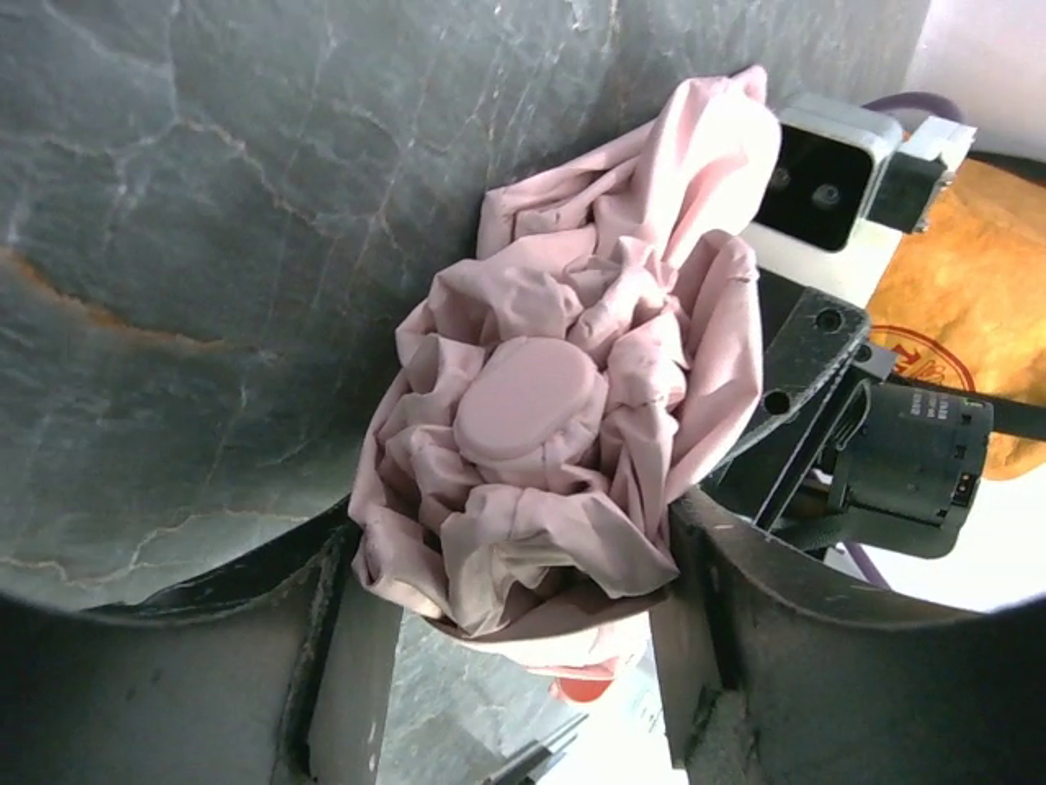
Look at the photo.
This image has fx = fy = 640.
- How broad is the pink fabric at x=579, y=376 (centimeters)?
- That'd be about 6.6 centimeters.
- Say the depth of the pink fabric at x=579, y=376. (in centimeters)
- 11.3 centimeters.
